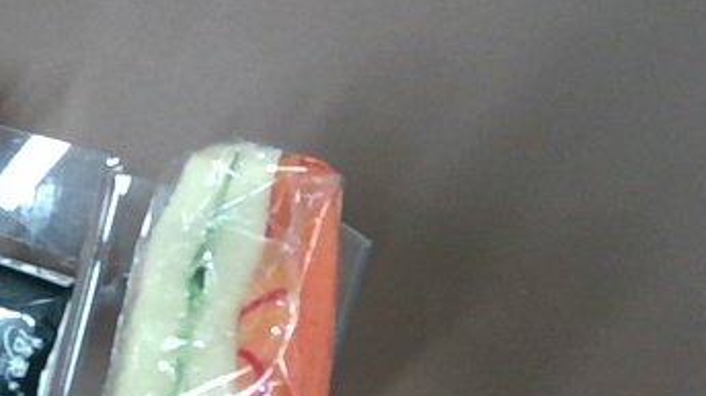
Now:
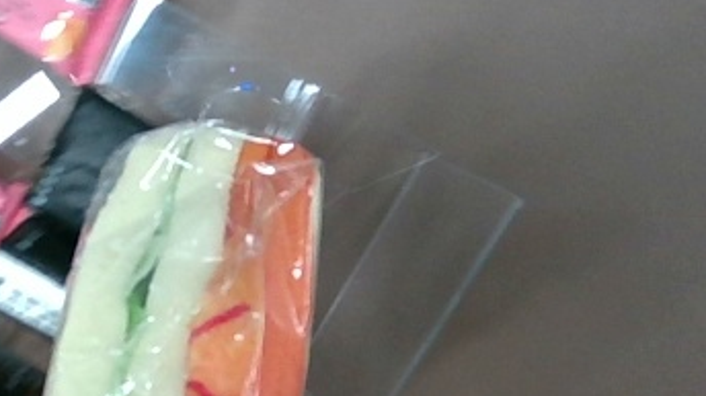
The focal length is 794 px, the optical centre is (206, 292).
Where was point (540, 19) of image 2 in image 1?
[386, 36]
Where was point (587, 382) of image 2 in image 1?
out of view
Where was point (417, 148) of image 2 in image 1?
hidden
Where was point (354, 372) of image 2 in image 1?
out of view
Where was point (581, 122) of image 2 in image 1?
[460, 131]
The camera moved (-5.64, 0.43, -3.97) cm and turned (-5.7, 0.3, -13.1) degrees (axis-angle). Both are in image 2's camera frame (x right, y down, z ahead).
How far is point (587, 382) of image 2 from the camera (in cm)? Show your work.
In image 1: out of view, so can't triangulate
Depth by eye: about 43.0 cm
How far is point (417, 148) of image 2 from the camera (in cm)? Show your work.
In image 1: hidden, so can't triangulate
Depth by eye: about 40.7 cm
